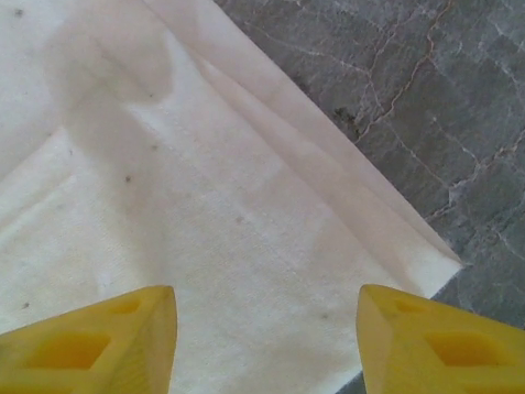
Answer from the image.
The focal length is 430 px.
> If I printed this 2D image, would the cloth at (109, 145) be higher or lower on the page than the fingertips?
higher
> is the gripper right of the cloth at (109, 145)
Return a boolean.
true
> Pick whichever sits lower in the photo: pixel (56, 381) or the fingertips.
pixel (56, 381)
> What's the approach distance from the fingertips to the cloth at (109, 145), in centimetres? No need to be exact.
around 4 centimetres
